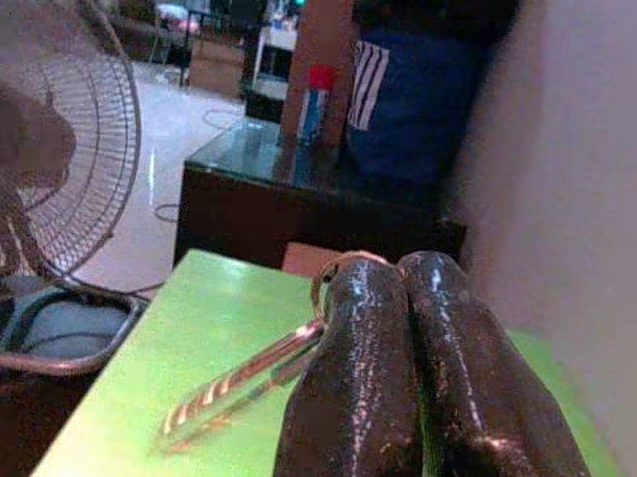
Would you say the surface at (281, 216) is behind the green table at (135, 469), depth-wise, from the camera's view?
yes
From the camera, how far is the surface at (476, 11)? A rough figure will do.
101 cm, roughly.
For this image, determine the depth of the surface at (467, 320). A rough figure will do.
The depth is 7 cm.
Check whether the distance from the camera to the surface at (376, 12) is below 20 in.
no
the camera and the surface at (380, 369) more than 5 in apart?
no
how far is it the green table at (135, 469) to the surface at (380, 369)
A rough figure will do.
Roughly 34 cm.
